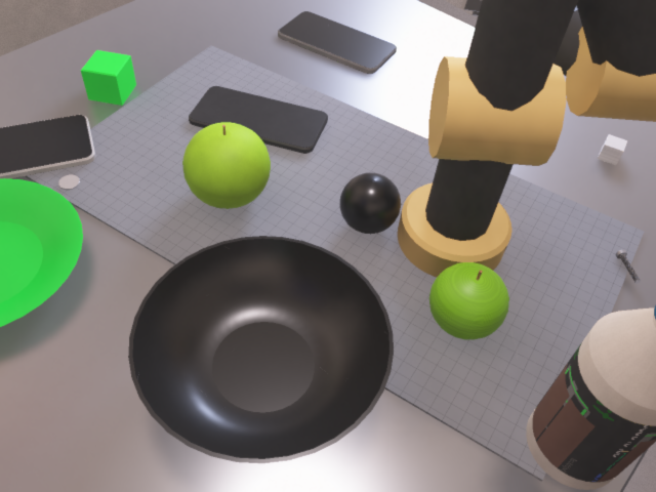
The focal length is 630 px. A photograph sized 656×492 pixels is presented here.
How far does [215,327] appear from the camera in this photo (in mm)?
511

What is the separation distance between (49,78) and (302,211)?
1.189ft

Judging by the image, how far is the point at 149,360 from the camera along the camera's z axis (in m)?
0.458

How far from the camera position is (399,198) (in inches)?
22.51

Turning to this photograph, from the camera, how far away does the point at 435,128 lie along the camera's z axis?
0.486 meters

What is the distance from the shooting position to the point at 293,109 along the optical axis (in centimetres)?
70.0

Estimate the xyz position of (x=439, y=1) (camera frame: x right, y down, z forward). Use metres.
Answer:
(0.455, -1.000, 2.579)

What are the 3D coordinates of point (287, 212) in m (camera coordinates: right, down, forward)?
(-0.039, -0.032, 0.608)

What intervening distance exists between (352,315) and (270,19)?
1.640 feet

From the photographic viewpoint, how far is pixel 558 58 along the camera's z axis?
1.767ft

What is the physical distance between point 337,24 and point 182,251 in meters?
0.421

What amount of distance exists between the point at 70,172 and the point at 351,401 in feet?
1.222

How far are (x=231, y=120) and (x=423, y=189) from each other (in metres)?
0.230

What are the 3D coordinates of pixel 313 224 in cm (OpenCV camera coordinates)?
(-1.4, -2.0, 59.9)

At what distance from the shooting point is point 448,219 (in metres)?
0.538

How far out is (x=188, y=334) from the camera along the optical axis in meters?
0.497

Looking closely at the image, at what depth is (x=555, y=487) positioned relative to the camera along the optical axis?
454mm

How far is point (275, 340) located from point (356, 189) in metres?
0.154
